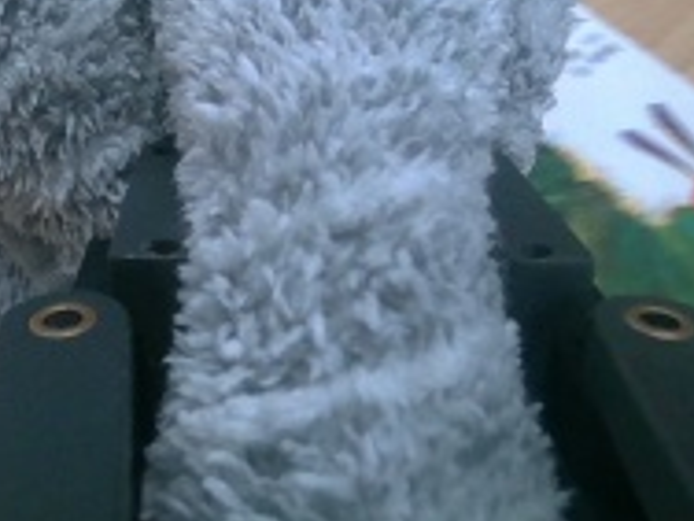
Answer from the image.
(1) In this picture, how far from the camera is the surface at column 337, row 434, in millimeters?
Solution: Its depth is about 63 millimeters.
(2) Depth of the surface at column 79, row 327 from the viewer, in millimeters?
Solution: I'd say 73 millimeters.
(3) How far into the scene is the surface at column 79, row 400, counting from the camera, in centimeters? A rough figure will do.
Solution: Roughly 6 centimeters from the viewpoint.
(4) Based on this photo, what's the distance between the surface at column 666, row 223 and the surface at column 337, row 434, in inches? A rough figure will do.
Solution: Close to 6 inches.
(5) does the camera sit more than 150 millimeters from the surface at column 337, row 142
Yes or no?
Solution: no
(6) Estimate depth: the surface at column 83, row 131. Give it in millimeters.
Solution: The surface at column 83, row 131 sits about 97 millimeters away.
